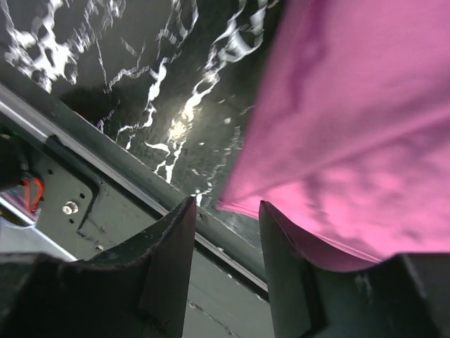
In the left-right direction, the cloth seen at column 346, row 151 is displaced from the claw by 9 centimetres right.
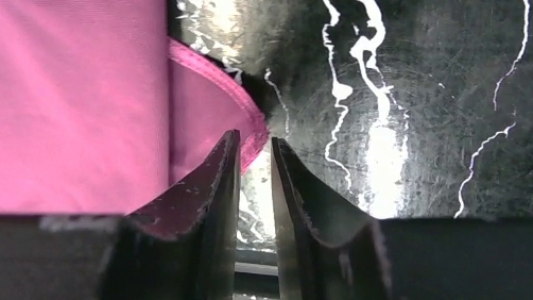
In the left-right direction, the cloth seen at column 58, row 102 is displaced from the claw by 9 centimetres left.
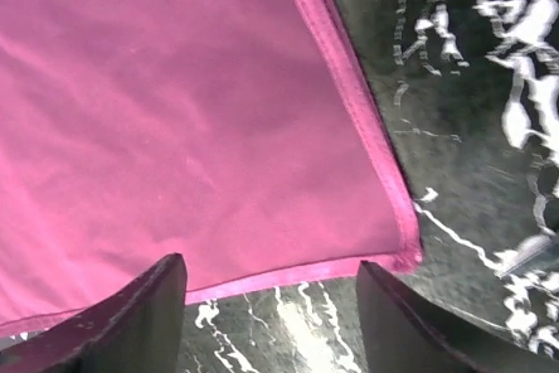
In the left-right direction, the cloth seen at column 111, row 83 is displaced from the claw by 7 centimetres left.
